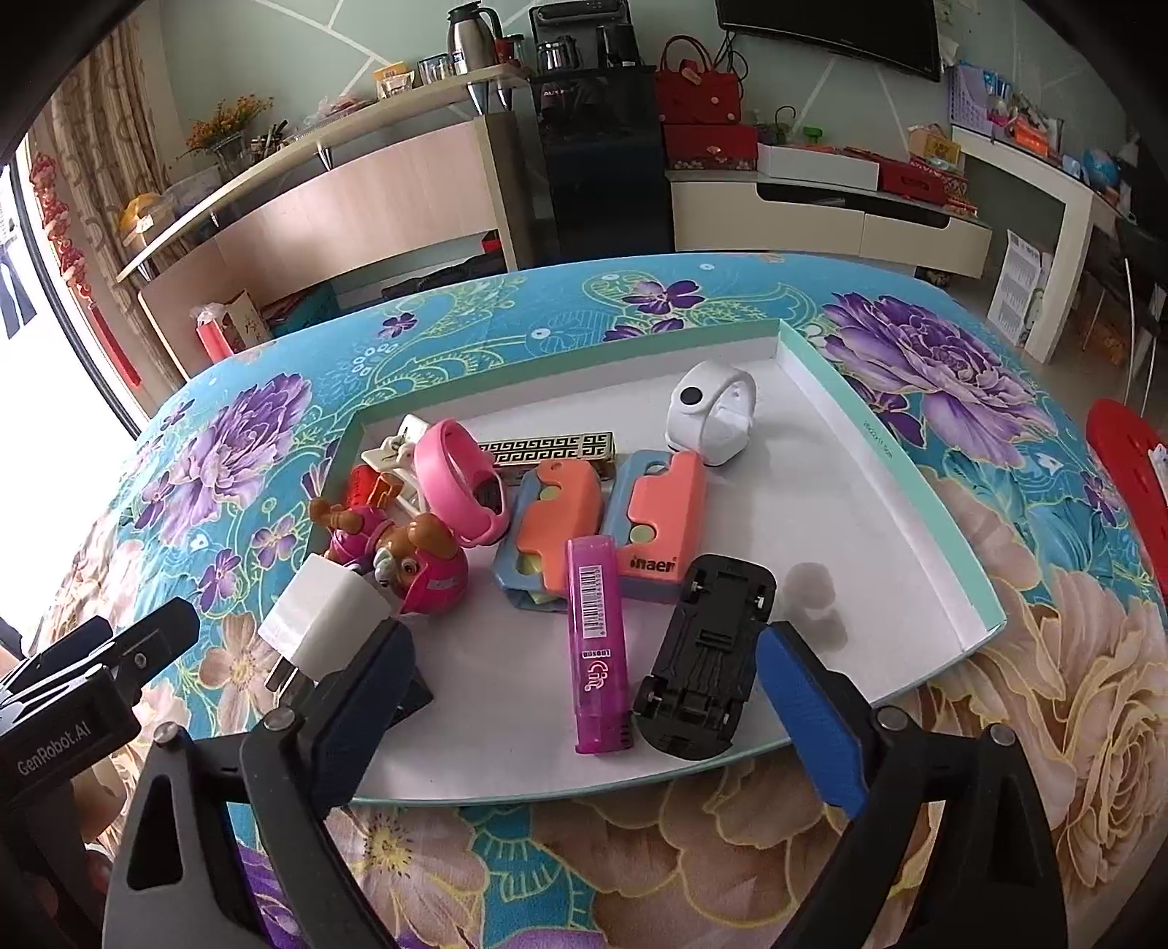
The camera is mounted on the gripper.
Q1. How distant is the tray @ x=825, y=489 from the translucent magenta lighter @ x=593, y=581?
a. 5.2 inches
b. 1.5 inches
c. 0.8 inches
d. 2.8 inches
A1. a. 5.2 inches

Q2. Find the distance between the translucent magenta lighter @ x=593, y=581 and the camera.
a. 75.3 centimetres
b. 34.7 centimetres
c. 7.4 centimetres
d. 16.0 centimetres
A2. d. 16.0 centimetres

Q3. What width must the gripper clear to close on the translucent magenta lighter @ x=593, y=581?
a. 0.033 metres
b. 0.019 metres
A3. b. 0.019 metres

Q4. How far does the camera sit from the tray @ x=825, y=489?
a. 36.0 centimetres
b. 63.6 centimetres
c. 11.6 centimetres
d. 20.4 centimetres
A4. d. 20.4 centimetres

